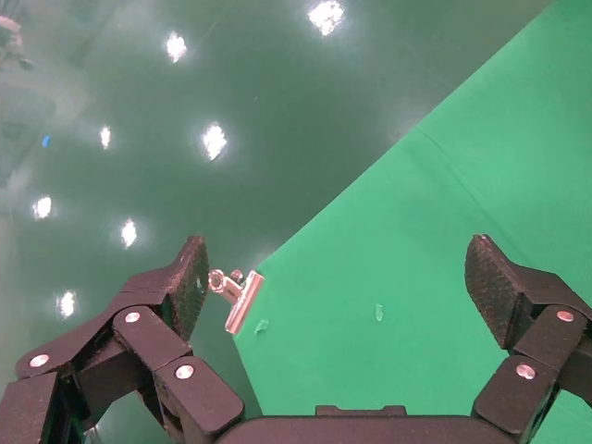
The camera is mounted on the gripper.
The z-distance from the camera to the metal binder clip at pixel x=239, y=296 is 457 mm.
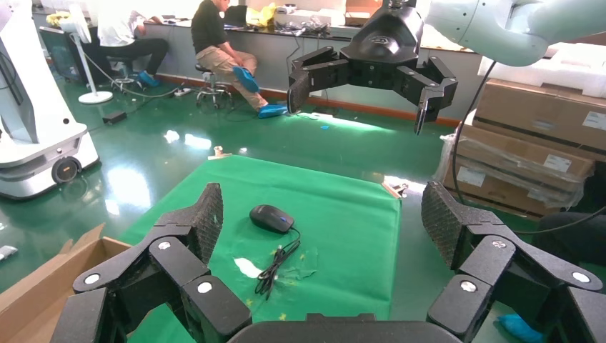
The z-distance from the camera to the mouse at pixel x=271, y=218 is 718 mm.
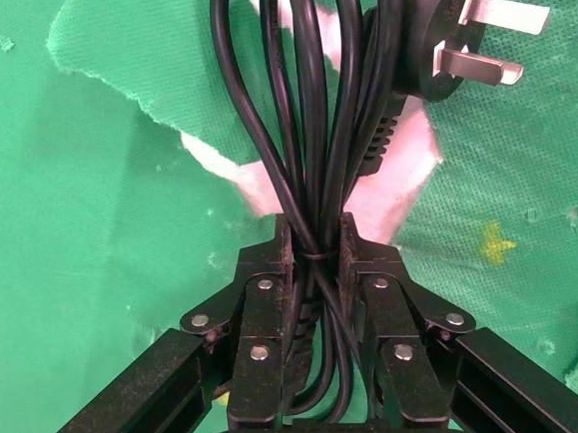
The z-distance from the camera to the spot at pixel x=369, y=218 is 165 mm.
